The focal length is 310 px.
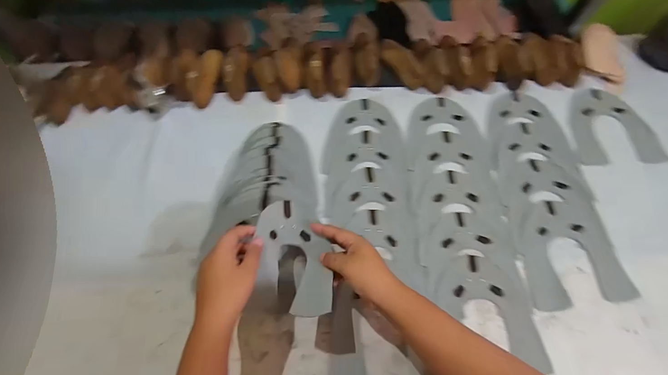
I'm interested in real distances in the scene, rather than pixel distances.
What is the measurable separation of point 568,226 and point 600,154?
0.161 meters

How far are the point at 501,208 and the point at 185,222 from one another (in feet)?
1.913

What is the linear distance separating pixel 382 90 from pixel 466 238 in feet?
1.072

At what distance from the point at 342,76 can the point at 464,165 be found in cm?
28.2

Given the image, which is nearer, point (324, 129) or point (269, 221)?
point (269, 221)

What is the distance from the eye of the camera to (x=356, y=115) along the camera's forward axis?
603 millimetres

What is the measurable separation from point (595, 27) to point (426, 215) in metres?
0.544

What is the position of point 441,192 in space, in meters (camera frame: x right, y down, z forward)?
(0.184, 0.008, 0.539)

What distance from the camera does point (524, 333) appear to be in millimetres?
444

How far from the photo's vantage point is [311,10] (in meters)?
0.908

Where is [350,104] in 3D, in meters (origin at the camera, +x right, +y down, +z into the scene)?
(0.033, -0.162, 0.613)

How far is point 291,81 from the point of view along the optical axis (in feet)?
1.992

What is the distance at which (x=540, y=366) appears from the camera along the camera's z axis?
16.81 inches

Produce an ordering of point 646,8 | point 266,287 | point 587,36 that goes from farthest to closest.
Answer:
point 646,8, point 587,36, point 266,287

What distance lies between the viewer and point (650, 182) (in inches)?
21.16

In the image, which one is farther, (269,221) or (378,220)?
(378,220)

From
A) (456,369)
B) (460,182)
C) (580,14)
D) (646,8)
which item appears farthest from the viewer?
(646,8)

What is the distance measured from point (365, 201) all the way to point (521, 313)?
0.924 ft

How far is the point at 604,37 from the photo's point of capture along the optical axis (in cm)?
62.6

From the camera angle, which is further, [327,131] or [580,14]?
[580,14]

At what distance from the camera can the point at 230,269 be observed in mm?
344

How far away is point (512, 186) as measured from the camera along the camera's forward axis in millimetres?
538

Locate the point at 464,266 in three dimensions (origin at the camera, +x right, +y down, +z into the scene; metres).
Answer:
(0.202, 0.122, 0.485)
